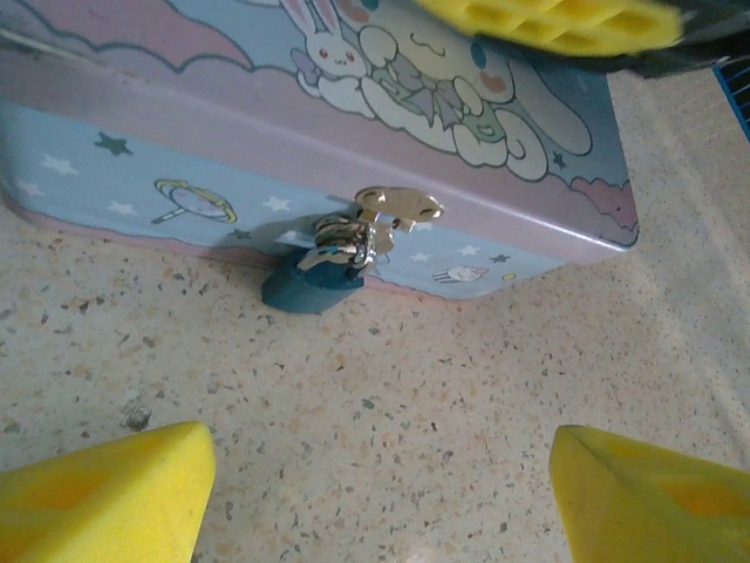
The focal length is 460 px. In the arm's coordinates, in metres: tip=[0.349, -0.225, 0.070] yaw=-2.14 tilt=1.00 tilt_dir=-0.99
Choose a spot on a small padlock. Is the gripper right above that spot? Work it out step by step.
Small padlock: at (314, 285)
Where the gripper would land: (280, 456)
Error right in the picture ≈ -0.003 m
Error up in the picture ≈ 0.046 m
Picture right, in the arm's axes = (cos(yaw), sin(yaw)) = (cos(-2.14), sin(-2.14)) = (-0.539, -0.842)
Picture up, in the arm's axes = (-sin(yaw), cos(yaw)) = (0.842, -0.539)
Move = error right × picture right + error up × picture up = -0.003 × (-0.539, -0.842) + 0.046 × (0.842, -0.539) = (0.040, -0.022) m
Goal = tip + move = (0.349, -0.225) + (0.040, -0.022) = (0.389, -0.247) m
Distance to move = √(0.040² + (-0.022)²) = 0.046 m
Lined up (within 0.02 m)? 0.046 ≥ 0.02, so no
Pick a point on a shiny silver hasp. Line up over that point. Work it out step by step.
Shiny silver hasp: at (397, 207)
Where the gripper would land: (280, 456)
Error right in the picture ≈ -0.002 m
Error up in the picture ≈ 0.052 m
Picture right, in the arm's axes = (cos(yaw), sin(yaw)) = (cos(-2.14), sin(-2.14)) = (-0.539, -0.842)
Picture up, in the arm's axes = (-sin(yaw), cos(yaw)) = (0.842, -0.539)
Move = error right × picture right + error up × picture up = -0.002 × (-0.539, -0.842) + 0.052 × (0.842, -0.539) = (0.045, -0.026) m
Goal = tip + move = (0.349, -0.225) + (0.045, -0.026) = (0.394, -0.251) m
Distance to move = √(0.045² + (-0.026)²) = 0.052 m
Lined up before the move (within 0.02 m)? 0.052 ≥ 0.02, so no
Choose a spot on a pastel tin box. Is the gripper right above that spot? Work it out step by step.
Pastel tin box: at (141, 176)
Where the gripper would land: (280, 456)
Error right in the picture ≈ -0.054 m
Error up in the picture ≈ 0.055 m
Picture right, in the arm's axes = (cos(yaw), sin(yaw)) = (cos(-2.14), sin(-2.14)) = (-0.539, -0.842)
Picture up, in the arm's axes = (-sin(yaw), cos(yaw)) = (0.842, -0.539)
Move = error right × picture right + error up × picture up = -0.054 × (-0.539, -0.842) + 0.055 × (0.842, -0.539) = (0.075, 0.016) m
Goal = tip + move = (0.349, -0.225) + (0.075, 0.016) = (0.424, -0.209) m
Distance to move = √(0.075² + 0.016²) = 0.077 m
Lined up (within 0.02 m)? 0.077 ≥ 0.02, so no
